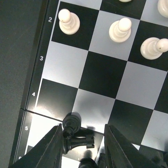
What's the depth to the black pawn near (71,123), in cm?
11 cm.
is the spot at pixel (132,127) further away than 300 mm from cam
No.
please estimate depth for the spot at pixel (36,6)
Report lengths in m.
0.12 m.
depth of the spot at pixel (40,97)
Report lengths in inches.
5 in.
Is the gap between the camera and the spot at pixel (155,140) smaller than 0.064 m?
No.
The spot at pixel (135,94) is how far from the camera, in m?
0.11 m.
